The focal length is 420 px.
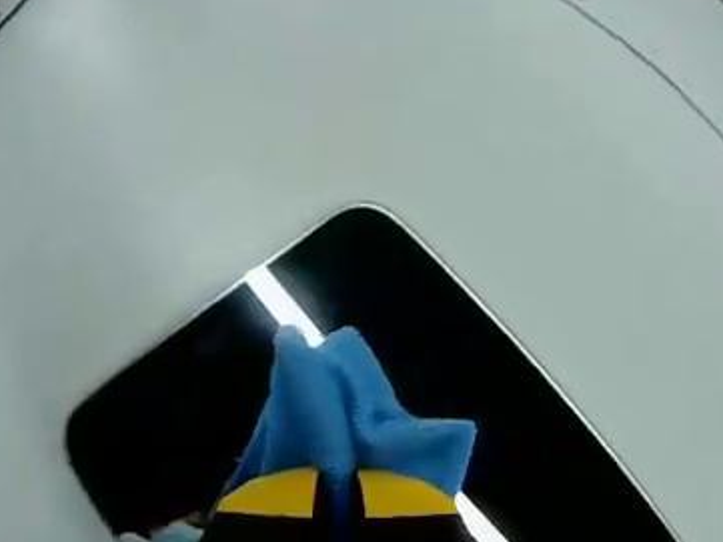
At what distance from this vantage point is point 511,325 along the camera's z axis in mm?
159

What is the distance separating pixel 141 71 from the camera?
0.204m

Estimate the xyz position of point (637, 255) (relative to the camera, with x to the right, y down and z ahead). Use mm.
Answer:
(139, -8, 179)

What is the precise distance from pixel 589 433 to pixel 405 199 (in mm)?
123

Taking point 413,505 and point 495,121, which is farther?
point 495,121

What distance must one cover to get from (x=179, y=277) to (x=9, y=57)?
0.278 m

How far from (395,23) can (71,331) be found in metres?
0.249

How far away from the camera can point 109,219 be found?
16.3cm

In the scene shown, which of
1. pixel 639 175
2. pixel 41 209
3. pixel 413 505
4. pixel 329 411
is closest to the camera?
pixel 413 505

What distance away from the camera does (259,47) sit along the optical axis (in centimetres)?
21.5

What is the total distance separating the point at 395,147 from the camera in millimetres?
190

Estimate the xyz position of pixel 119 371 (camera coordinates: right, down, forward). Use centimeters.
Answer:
(-9.1, 3.8, 13.7)

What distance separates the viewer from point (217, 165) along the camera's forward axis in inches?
7.01

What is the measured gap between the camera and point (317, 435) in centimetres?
10.8

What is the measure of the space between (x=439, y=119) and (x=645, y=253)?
0.126 m

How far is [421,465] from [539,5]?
0.341 metres

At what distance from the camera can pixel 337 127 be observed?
0.629 feet

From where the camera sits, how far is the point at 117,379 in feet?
0.431

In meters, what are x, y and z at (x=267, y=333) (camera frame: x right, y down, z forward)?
(-0.033, 0.022, 0.145)

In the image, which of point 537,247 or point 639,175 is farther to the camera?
point 639,175

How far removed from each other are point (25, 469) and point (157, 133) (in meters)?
0.169

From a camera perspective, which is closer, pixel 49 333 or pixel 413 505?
pixel 413 505

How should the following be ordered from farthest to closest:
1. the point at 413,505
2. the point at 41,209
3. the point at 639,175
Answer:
the point at 639,175 > the point at 41,209 > the point at 413,505
